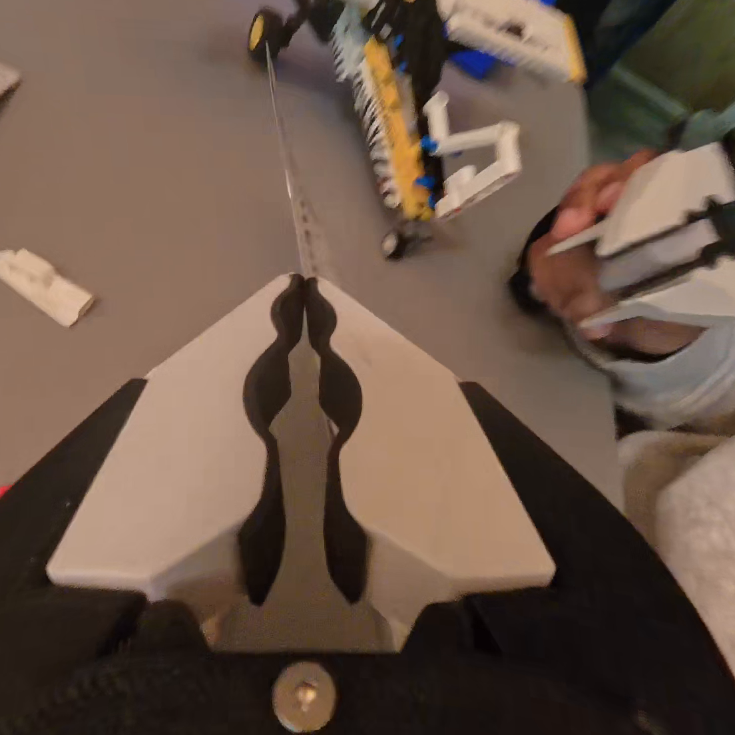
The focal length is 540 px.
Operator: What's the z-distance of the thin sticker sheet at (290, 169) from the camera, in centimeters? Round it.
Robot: 29 cm
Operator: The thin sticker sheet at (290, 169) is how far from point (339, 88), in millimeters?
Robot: 120 mm
